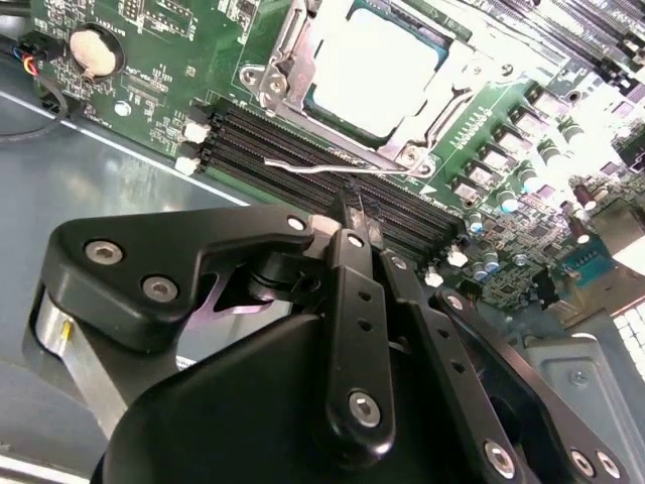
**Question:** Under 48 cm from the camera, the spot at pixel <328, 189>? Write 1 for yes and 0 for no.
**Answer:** 1

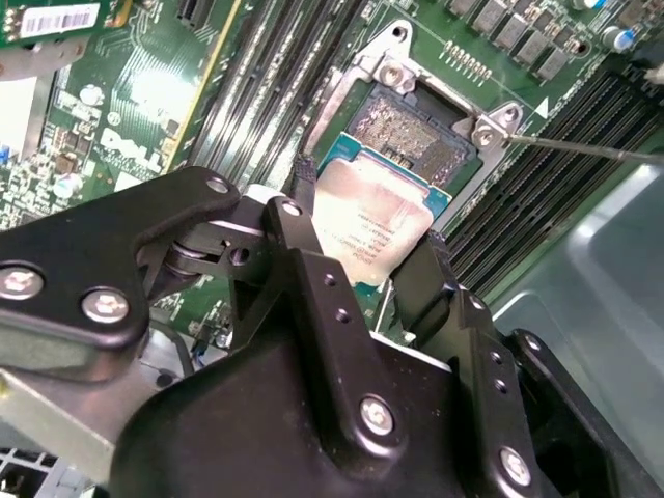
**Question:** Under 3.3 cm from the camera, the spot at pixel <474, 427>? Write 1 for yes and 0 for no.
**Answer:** 0

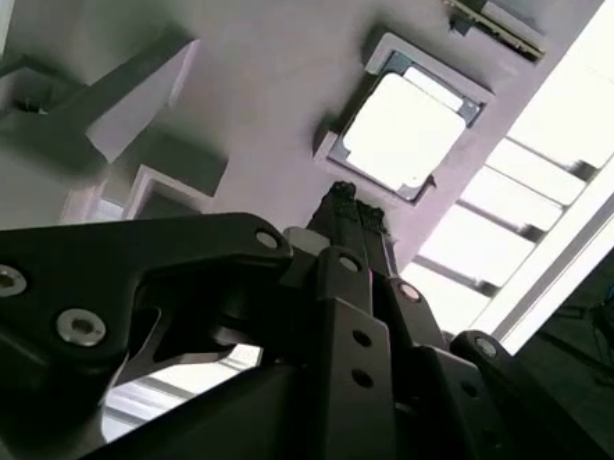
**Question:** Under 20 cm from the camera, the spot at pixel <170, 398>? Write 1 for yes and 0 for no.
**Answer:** 0

